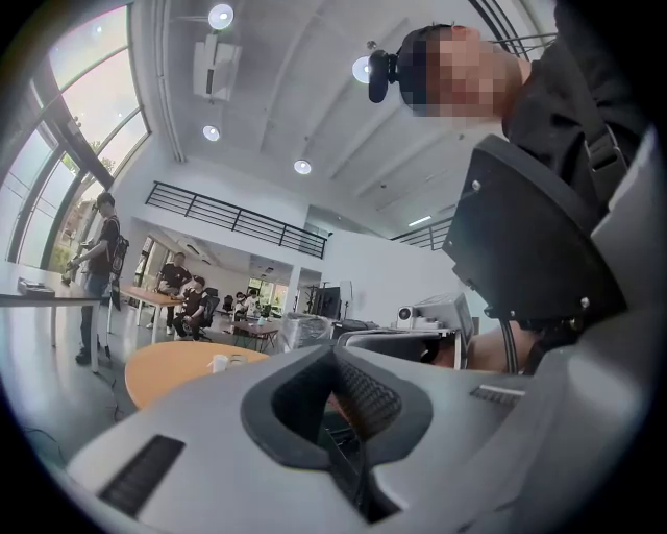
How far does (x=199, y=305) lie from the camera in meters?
2.660

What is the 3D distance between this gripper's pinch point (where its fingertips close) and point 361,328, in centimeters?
240.6

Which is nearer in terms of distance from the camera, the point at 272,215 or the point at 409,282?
the point at 409,282

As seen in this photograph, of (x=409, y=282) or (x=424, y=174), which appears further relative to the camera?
(x=424, y=174)

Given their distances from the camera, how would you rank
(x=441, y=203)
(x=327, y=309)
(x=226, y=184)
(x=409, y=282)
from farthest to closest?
(x=441, y=203) → (x=226, y=184) → (x=327, y=309) → (x=409, y=282)

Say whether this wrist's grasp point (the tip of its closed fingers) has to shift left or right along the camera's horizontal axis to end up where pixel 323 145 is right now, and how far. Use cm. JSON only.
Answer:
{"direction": "left", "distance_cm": 34.7}

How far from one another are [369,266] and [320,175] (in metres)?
5.289

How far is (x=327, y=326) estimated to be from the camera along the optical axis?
80.49 inches

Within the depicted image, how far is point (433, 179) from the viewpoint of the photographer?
215.70 inches

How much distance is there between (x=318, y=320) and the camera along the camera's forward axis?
1997 mm

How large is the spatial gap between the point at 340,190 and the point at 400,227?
445.2 centimetres

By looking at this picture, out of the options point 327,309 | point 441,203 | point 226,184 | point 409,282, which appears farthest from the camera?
point 441,203

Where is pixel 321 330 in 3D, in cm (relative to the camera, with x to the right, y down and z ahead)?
(-14.2, 88.6, 196.3)

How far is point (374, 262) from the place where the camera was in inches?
144.74

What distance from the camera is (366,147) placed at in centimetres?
513.3

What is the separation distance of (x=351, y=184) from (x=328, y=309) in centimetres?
590.1

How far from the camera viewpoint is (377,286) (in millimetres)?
3380

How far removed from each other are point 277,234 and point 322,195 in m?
2.794

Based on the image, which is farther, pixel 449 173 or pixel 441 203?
pixel 441 203

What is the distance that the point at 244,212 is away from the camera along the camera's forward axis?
501.0 centimetres

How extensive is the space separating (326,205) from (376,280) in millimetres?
4623

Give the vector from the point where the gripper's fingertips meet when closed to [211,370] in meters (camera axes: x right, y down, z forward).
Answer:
(-0.775, 0.631, 0.617)

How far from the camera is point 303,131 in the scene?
15.163 feet

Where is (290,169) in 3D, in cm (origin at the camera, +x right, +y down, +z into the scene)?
(-180.6, -401.1, 604.8)

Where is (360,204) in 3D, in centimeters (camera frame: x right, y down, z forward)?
(141.9, -296.7, 770.1)

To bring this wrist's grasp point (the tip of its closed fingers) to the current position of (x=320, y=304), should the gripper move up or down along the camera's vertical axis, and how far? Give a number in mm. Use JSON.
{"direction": "down", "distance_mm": 1064}

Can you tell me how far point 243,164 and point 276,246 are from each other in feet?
12.063
